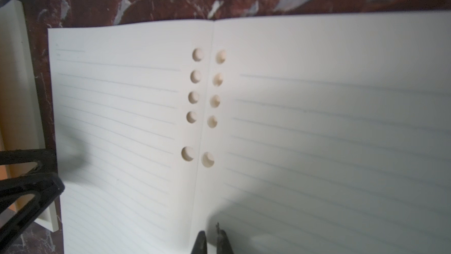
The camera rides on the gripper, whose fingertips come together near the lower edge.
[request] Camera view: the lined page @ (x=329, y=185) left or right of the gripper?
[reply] Right
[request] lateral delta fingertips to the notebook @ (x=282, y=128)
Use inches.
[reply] 1.2 inches to the right
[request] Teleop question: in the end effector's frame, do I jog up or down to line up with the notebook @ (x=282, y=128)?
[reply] Up
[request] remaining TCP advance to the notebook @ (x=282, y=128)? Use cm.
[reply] 0.9 centimetres
